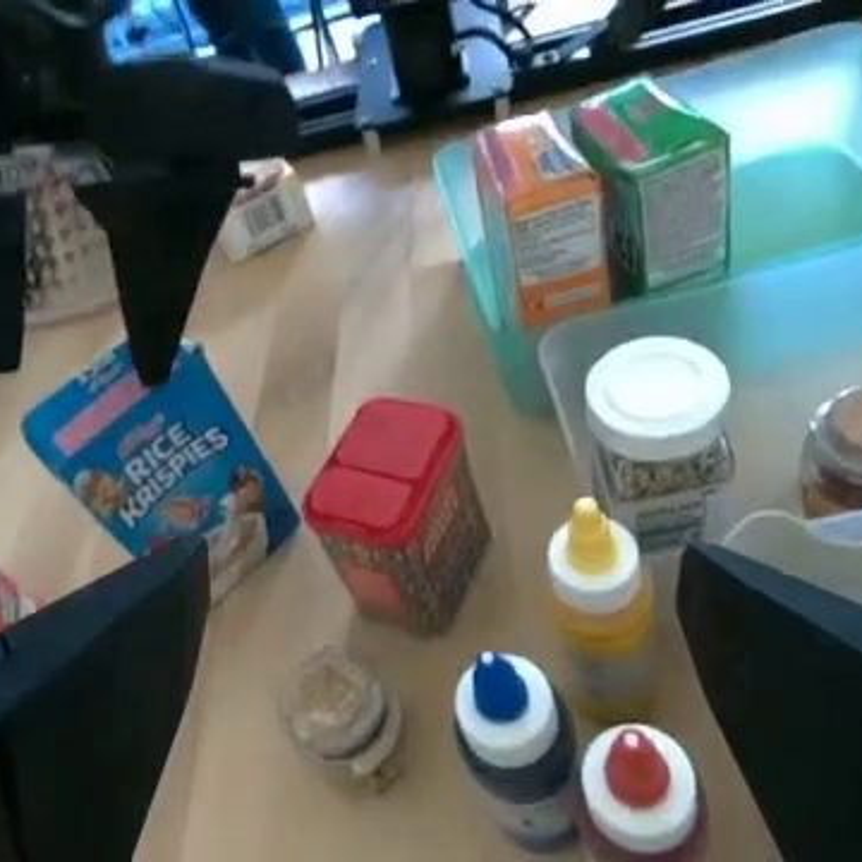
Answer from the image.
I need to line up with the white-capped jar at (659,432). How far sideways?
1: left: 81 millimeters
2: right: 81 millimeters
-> 2
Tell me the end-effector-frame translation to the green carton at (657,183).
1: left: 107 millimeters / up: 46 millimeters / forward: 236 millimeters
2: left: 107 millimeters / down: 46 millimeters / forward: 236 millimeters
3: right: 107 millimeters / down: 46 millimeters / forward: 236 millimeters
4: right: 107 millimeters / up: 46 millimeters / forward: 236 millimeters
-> 4
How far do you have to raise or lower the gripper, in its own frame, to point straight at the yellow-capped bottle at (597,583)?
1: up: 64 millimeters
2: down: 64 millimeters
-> 2
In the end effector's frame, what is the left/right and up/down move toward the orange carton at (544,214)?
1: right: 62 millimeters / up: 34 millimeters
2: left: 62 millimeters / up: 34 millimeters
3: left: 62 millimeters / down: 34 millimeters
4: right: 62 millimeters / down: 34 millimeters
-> 1
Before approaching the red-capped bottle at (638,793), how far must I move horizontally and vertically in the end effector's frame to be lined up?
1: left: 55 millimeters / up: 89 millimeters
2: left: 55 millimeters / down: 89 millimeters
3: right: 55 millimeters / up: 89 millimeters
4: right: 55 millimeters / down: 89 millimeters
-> 4
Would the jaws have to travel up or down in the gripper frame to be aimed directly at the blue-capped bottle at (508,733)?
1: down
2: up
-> 1
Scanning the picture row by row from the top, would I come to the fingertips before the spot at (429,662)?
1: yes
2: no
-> 1
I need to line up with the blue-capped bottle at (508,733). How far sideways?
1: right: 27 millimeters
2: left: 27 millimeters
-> 1
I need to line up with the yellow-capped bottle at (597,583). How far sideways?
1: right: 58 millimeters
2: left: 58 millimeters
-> 1
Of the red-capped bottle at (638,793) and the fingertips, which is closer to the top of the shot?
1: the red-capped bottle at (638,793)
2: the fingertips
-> 2
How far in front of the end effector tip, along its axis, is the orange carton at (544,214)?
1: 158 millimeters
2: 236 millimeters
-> 2
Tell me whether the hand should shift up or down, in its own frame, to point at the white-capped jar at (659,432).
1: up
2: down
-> 2
